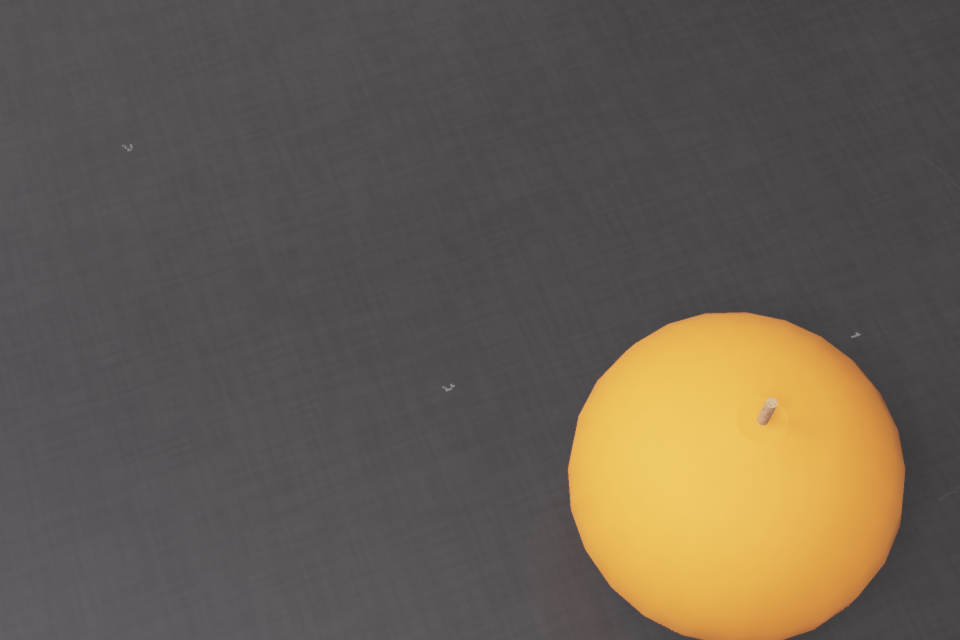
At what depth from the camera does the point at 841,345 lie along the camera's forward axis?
401 millimetres

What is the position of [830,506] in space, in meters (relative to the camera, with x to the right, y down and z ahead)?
(0.076, 0.040, 0.309)

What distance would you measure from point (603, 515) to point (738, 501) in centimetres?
3.3

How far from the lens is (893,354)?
0.40 metres

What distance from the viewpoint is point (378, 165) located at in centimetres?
42.4

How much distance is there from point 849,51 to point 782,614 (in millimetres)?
203

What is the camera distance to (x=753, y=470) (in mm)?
308

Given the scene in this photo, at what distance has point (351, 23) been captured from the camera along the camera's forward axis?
447 millimetres

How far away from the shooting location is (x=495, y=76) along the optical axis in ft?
1.44

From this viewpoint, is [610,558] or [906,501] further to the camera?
[906,501]

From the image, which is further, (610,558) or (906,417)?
(906,417)

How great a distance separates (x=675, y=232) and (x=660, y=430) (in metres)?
0.11

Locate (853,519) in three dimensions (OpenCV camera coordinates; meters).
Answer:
(0.082, 0.044, 0.312)

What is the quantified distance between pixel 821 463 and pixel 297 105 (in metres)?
0.20

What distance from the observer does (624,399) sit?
0.33 m

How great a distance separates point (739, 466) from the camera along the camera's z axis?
0.31 m

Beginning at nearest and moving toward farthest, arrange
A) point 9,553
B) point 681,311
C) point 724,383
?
point 724,383 → point 9,553 → point 681,311

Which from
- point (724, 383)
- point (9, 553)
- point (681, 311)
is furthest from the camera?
point (681, 311)

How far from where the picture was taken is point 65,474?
0.38 metres

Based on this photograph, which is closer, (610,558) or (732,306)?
(610,558)

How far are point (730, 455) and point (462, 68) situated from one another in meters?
0.18

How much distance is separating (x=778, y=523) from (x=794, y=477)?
0.034 ft

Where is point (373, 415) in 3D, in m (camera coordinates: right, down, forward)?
(-0.029, 0.026, 0.390)
